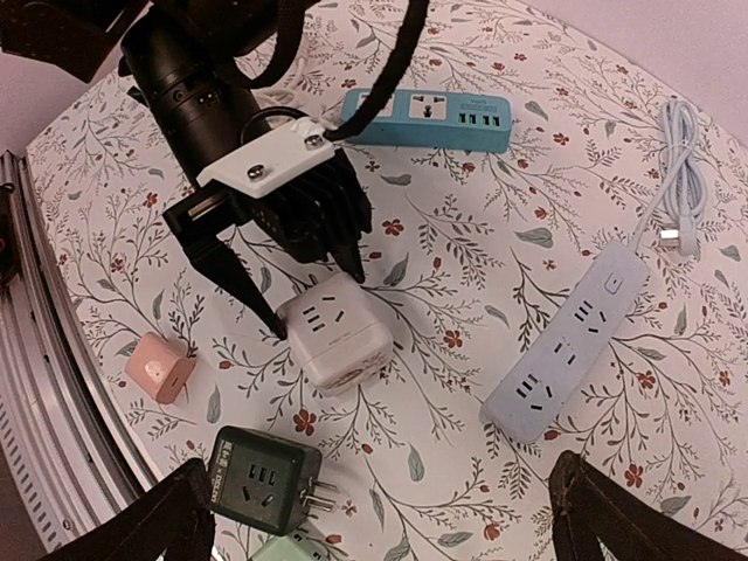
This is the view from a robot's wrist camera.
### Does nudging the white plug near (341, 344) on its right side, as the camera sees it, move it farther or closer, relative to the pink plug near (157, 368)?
Closer.

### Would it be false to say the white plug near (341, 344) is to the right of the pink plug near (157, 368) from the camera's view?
No.

